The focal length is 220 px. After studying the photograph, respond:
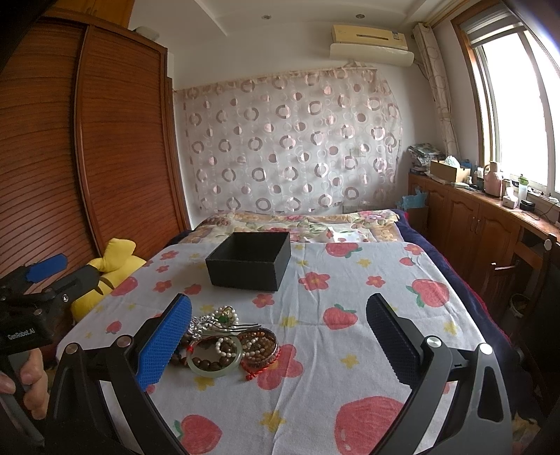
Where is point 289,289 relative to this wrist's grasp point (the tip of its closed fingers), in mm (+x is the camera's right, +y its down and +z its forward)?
(17, 53, 226)

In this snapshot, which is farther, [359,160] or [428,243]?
[359,160]

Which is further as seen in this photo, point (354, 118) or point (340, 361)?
point (354, 118)

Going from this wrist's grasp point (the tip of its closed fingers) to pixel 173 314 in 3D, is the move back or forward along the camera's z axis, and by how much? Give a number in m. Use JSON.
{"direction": "back", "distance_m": 0.042}

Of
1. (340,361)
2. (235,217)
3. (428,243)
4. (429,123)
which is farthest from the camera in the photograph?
(429,123)

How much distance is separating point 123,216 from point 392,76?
2.564m

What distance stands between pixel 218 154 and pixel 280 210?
89.2cm

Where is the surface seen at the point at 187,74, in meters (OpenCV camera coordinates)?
(-1.029, -1.809, 1.745)

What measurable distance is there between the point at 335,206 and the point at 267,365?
2093 mm

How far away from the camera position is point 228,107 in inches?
73.89

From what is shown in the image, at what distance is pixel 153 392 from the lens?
171mm

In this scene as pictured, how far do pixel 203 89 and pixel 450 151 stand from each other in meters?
2.559

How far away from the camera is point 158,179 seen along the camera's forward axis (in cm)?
114.3

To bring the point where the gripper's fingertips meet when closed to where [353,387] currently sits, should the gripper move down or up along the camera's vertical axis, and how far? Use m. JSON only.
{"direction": "down", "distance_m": 0.122}

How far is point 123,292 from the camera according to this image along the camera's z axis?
363 millimetres

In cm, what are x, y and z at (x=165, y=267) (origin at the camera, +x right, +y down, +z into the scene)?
(-27.0, 7.4, 46.1)

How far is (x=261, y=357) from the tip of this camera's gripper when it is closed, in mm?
136

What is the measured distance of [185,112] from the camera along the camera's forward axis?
1917 millimetres

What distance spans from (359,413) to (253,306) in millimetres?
221

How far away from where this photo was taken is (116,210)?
812mm

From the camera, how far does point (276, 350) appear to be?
0.741ft

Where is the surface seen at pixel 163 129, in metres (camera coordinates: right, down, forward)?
(-0.745, -0.691, 1.124)

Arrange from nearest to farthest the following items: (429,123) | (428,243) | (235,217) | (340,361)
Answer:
(340,361)
(428,243)
(235,217)
(429,123)

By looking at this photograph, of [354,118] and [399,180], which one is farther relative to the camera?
[399,180]

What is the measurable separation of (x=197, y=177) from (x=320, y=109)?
4.859ft

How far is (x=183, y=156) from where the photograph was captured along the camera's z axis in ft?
6.961

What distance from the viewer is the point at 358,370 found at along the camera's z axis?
0.195 metres
